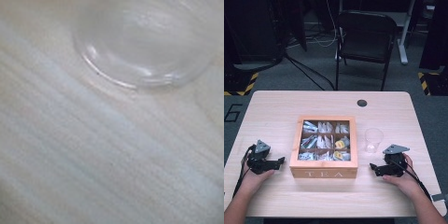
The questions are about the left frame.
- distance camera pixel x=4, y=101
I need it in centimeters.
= 11.8
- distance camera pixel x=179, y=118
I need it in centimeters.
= 12.0
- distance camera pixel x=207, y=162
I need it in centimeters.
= 11.2
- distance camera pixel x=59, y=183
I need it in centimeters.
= 10.5
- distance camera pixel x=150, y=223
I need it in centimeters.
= 10.1
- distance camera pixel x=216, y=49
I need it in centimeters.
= 13.1
